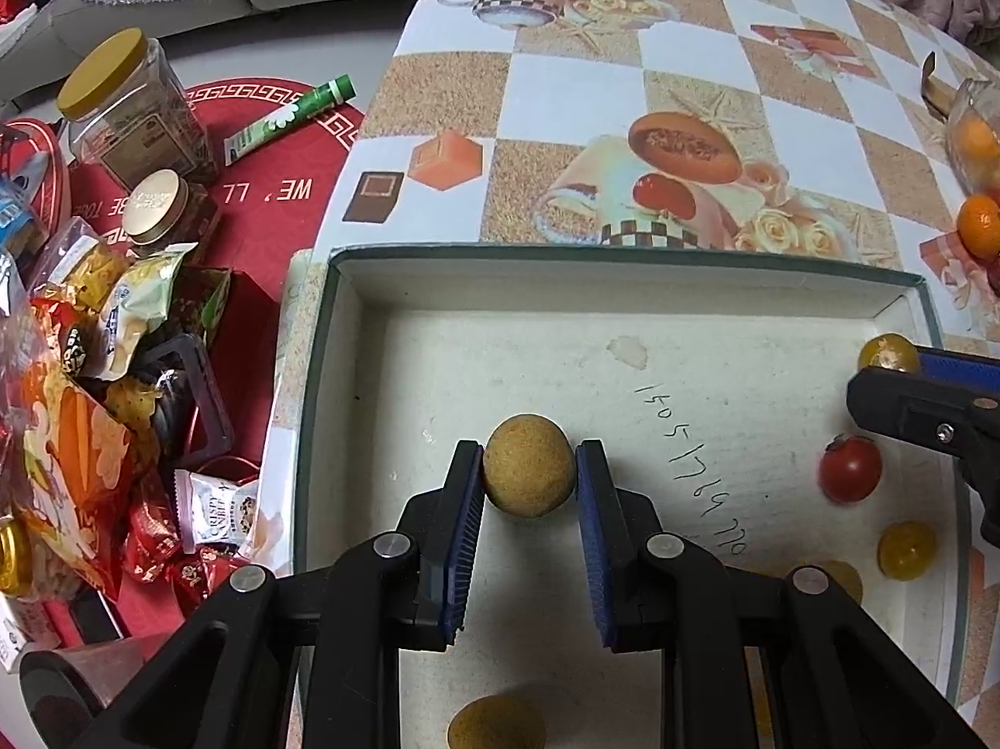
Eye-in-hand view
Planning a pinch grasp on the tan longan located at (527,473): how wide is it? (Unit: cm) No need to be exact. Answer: 2 centimeters.
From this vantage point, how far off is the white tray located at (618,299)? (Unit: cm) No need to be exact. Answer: 15 centimeters.
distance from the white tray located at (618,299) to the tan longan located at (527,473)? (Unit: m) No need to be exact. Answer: 0.07 meters.
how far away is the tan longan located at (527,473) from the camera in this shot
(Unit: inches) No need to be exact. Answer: 4 inches.
